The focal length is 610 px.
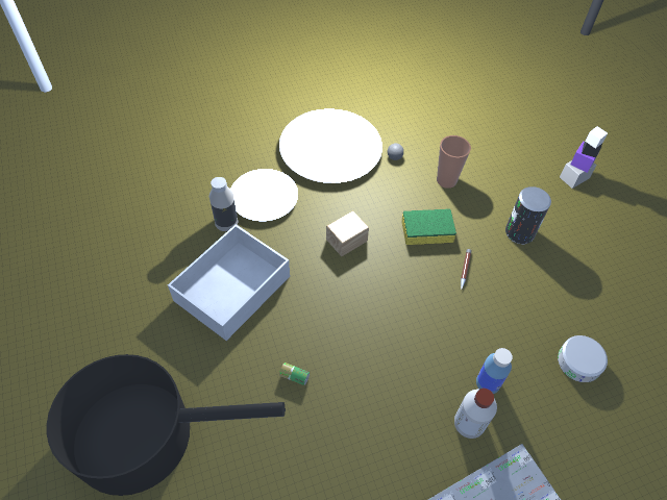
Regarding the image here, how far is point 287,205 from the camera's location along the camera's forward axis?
1359mm

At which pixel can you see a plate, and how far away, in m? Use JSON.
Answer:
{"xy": [264, 195], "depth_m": 1.385}

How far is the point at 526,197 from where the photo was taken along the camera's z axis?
1244 mm

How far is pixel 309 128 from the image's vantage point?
1.503 metres

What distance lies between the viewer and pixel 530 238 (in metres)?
1.308

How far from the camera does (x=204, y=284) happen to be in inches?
49.14

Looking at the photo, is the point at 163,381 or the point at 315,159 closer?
the point at 163,381

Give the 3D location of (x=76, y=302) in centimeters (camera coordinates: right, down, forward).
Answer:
(-50.0, 10.2, 122.3)

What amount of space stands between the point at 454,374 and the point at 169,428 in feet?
1.715

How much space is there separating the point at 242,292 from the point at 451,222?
46.6cm

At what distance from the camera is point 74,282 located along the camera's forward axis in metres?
1.249

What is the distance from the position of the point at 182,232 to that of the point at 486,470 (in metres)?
0.769

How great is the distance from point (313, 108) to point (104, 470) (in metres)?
0.948

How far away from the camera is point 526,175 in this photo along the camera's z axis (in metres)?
1.444

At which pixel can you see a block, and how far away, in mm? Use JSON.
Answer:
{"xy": [575, 175], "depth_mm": 1392}

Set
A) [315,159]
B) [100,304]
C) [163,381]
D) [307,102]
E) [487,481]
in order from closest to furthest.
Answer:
[487,481], [163,381], [100,304], [315,159], [307,102]

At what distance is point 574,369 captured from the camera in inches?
44.20

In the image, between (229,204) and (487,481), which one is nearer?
(487,481)

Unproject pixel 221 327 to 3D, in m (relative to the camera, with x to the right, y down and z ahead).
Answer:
(-0.206, 0.143, 1.143)

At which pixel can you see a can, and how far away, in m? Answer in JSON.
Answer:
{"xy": [527, 215], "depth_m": 1.245}
